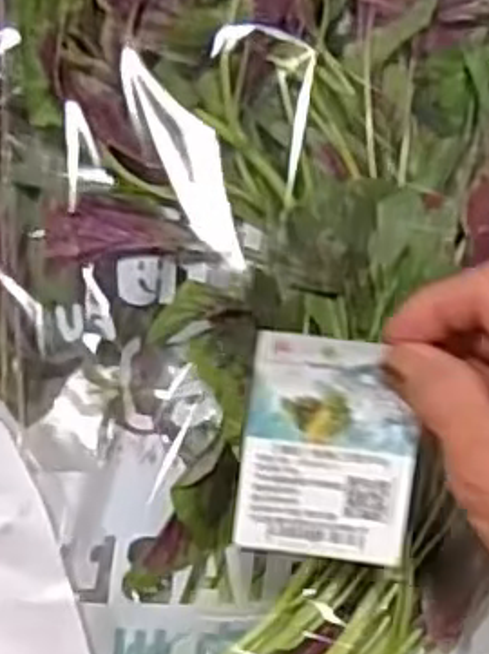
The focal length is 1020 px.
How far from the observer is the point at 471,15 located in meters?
0.453

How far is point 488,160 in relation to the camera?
43.4cm

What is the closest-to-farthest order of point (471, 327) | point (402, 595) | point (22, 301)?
point (471, 327) → point (402, 595) → point (22, 301)

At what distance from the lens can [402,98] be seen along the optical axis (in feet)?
1.401

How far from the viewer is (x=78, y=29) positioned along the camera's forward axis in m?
0.428

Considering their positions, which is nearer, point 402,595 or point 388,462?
point 388,462

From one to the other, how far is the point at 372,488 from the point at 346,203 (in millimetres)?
127

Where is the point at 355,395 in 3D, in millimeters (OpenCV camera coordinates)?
(39, 24, 356)

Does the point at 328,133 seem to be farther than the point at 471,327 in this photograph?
Yes

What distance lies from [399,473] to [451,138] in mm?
154

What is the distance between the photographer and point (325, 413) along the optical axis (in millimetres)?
357

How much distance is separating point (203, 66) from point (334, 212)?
0.079 metres

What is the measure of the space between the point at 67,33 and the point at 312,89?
0.100 meters

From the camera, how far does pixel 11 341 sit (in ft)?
1.582

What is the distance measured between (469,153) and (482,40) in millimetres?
56

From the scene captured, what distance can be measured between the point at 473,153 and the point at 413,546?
0.550 ft

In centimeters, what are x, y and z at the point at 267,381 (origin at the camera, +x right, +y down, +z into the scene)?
(0.8, 1.9, 35.4)

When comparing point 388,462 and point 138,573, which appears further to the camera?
point 138,573

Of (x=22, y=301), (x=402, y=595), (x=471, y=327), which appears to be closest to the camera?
(x=471, y=327)

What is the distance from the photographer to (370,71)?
0.423 meters

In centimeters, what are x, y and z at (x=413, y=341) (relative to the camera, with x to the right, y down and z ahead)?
(5.7, 0.5, 34.0)

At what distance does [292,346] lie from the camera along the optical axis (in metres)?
0.351

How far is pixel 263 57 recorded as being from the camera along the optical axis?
422 millimetres
